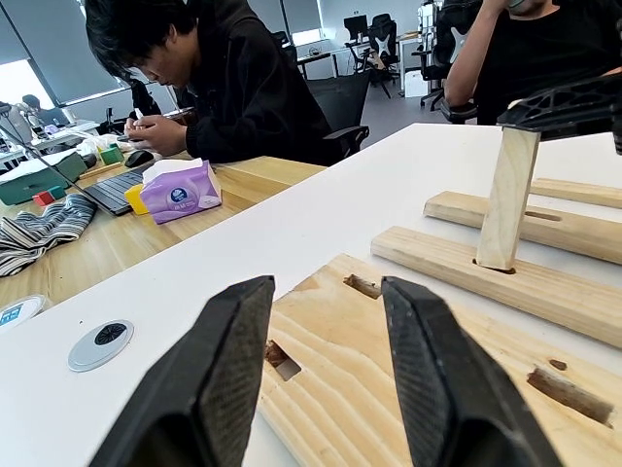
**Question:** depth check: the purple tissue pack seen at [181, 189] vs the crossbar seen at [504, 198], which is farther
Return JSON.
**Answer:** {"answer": "purple tissue pack"}

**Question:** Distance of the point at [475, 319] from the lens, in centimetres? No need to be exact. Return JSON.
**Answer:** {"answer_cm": 20}

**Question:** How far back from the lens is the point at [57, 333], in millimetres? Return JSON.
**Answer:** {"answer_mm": 304}

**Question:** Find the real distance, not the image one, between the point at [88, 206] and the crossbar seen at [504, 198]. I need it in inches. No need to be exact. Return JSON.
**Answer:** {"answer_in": 31}

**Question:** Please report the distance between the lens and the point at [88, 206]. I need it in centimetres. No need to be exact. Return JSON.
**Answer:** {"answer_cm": 65}

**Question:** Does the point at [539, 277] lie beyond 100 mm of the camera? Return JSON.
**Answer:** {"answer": true}

